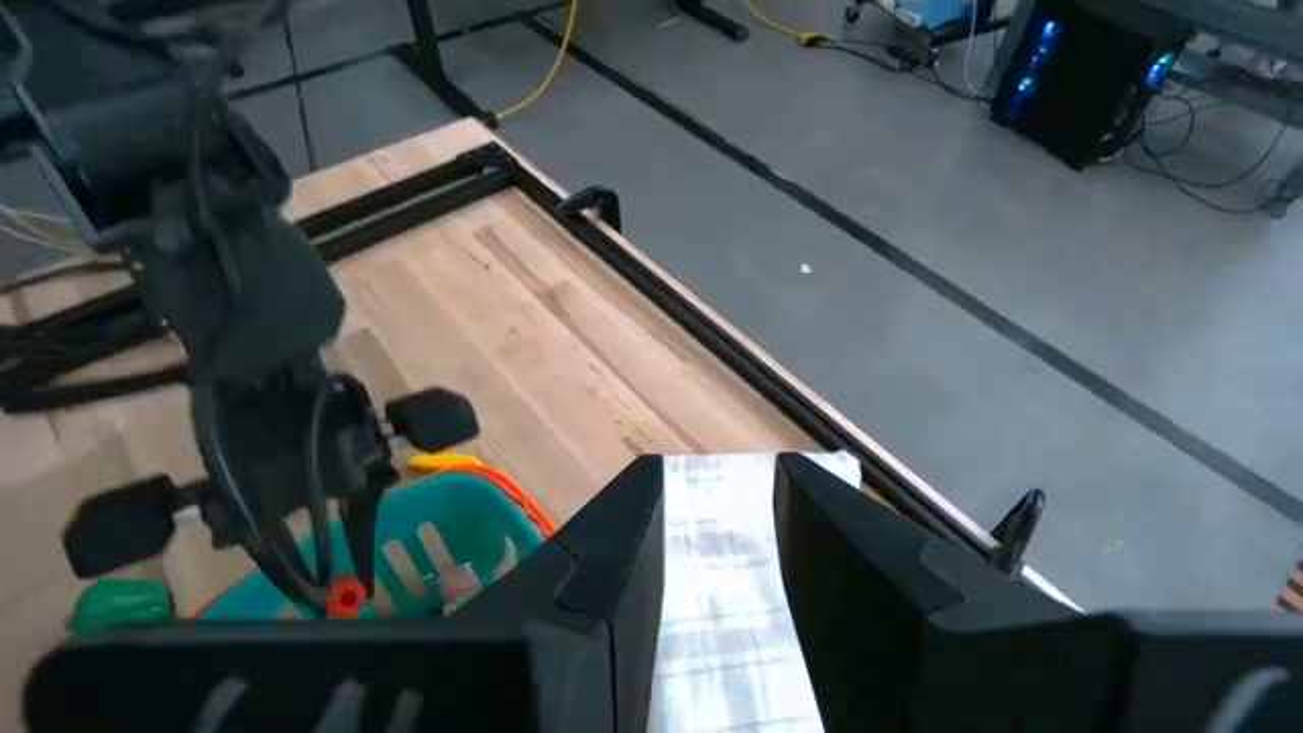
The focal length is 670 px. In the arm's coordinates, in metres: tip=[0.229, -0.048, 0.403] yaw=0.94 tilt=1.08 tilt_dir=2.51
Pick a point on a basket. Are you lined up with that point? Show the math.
Basket: pixel (459, 522)
Spot straight below the gripper: below the picture
Error right in the picture ≈ -0.167 m
Error up in the picture ≈ 0.186 m
Picture right, in the arm's axes = (cos(yaw), sin(yaw)) = (cos(0.94), sin(0.94)) = (0.590, 0.808)
Picture up, in the arm's axes = (-sin(yaw), cos(yaw)) = (-0.808, 0.590)
Move = error right × picture right + error up × picture up = -0.167 × (0.590, 0.808) + 0.186 × (-0.808, 0.590) = (-0.249, -0.025) m
New position = tip + move = (0.229, -0.048) + (-0.249, -0.025) = (-0.020, -0.073) m
Distance to move = √((-0.249)² + (-0.025)²) = 0.250 m
Lined up (within 0.02 m)? 0.250 ≥ 0.02, so no
